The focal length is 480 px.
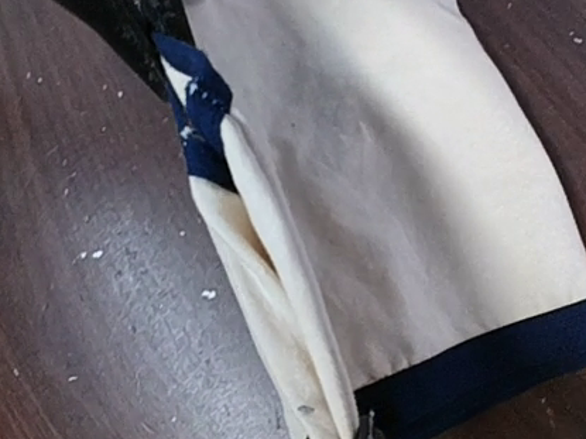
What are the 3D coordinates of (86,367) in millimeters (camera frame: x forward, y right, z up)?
(171, -82, -58)

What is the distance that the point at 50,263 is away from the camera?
7.19 inches

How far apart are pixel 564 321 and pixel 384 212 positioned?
0.068 meters

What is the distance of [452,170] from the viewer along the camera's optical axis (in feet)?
0.476

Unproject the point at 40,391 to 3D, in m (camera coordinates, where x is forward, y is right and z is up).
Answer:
(0.175, -0.108, -0.073)

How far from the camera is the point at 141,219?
174mm

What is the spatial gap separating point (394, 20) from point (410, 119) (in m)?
0.038

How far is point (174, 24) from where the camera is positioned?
0.115 meters

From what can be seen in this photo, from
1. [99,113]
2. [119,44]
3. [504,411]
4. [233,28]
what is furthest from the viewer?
[99,113]

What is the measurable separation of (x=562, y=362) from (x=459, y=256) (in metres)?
0.049

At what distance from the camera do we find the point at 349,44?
0.518 ft

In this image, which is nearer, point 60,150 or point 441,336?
point 441,336

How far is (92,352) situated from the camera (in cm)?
17.2

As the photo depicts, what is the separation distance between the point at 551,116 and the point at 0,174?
234mm

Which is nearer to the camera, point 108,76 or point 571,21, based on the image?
point 571,21

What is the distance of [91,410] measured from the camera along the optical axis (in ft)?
0.552

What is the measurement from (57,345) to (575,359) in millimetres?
191

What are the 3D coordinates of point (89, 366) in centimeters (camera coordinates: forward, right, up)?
(17.1, -8.0, -5.7)

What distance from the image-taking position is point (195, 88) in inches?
3.93

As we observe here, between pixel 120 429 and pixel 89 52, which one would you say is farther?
pixel 89 52

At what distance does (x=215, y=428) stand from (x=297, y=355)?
0.081 meters

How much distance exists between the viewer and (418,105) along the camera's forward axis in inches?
5.89

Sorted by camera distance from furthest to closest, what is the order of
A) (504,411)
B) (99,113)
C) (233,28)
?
(99,113) > (233,28) > (504,411)
